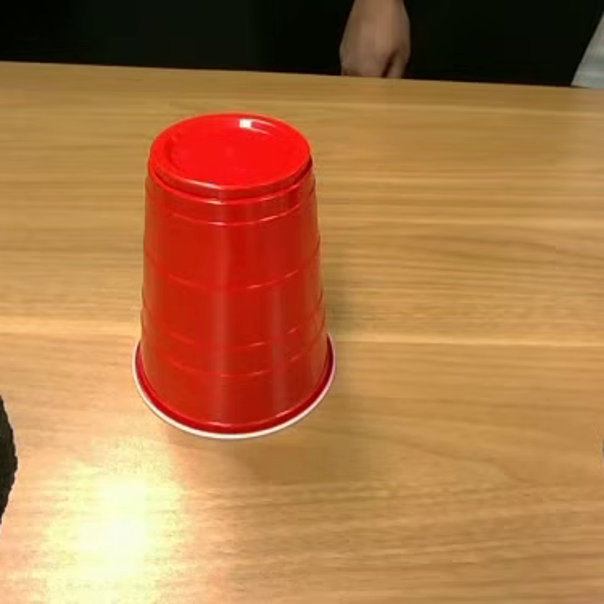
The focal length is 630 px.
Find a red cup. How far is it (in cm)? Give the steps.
Location: (235, 353)
Endpoints: (233, 115), (233, 437)
Size in pixels = 437 - 115 = 322 px
Physical size ≈ 13.5 cm
Depth = focal length · physical size / size in pixels = 630 · 13.5 / 322 = 26.4 cm
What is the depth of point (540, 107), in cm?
57.4
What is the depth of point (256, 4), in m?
0.67
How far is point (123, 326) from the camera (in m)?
0.32
